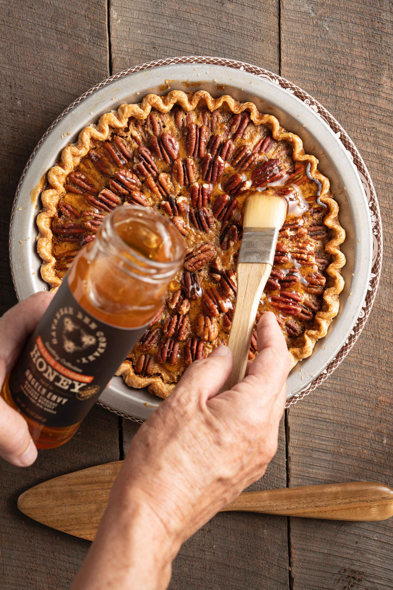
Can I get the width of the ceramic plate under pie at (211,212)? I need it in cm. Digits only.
26.2
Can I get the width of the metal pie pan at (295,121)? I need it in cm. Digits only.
27.2
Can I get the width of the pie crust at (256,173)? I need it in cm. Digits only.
22.8
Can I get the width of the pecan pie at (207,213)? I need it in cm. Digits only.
23.2
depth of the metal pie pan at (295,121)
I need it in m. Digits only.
0.473
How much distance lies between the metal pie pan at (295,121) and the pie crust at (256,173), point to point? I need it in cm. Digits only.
4.9
